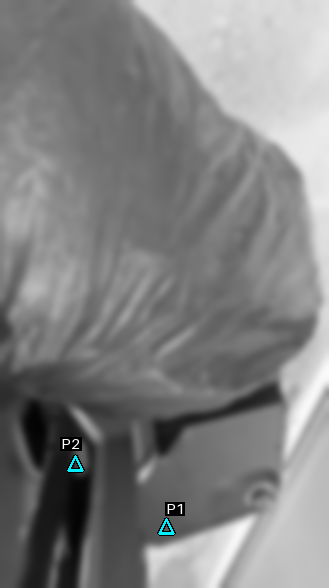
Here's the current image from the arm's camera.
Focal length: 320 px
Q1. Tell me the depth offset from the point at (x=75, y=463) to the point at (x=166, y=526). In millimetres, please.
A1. 294 mm

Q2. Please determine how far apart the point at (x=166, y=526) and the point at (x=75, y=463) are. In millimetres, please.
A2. 407 mm

